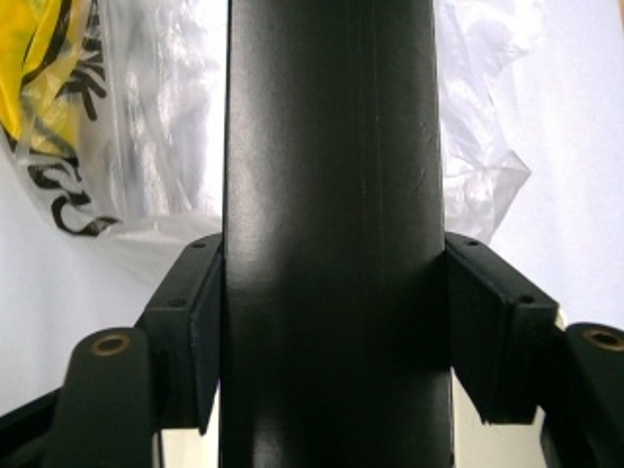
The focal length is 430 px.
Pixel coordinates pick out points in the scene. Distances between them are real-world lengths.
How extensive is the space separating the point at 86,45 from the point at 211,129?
7.6cm

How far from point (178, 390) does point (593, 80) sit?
0.41m

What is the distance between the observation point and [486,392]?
0.07 metres

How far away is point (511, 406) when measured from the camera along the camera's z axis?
0.07 m

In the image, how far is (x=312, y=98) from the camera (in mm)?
93

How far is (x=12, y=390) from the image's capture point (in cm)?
20.5

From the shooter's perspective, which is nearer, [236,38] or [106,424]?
[106,424]

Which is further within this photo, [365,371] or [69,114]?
[69,114]

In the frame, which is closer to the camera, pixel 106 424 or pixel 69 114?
pixel 106 424

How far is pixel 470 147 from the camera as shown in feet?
0.81

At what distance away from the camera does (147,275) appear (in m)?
0.23

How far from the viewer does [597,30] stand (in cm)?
36.0

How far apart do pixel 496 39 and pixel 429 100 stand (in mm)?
219

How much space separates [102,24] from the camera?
208 mm

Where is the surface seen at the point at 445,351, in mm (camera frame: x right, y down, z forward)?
(27, 24, 88)

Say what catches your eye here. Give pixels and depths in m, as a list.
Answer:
- cylinder (332, 195): 0.090 m
- bag (125, 117): 0.220 m

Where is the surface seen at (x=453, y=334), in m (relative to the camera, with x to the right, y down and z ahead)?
(0.029, 0.021, 0.088)

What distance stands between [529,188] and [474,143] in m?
0.10
